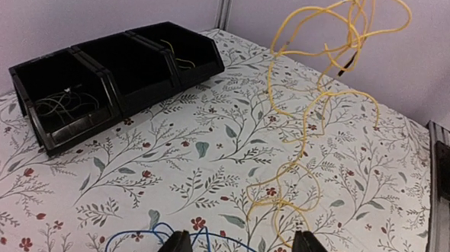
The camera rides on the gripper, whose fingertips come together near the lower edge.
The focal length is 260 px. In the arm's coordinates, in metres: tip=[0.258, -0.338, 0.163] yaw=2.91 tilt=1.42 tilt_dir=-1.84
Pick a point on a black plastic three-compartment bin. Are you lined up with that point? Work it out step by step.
Black plastic three-compartment bin: pixel (77, 90)
Where the gripper would land if lowered vertically: below the picture
Gap right in the picture ≈ -0.268 m
Gap up in the picture ≈ 0.306 m
Picture right, in the arm's axes = (cos(yaw), sin(yaw)) = (cos(2.91), sin(2.91)) = (-0.973, 0.230)
Picture up, in the arm's axes = (-sin(yaw), cos(yaw)) = (-0.230, -0.973)
Move = gap right × picture right + gap up × picture up = -0.268 × (-0.973, 0.230) + 0.306 × (-0.230, -0.973) = (0.190, -0.359) m
Goal = tip + move = (0.258, -0.338) + (0.190, -0.359) = (0.448, -0.697) m
Distance to move = √(0.190² + (-0.359)²) = 0.406 m
Lined up (within 0.02 m)? 0.406 ≥ 0.02, so no
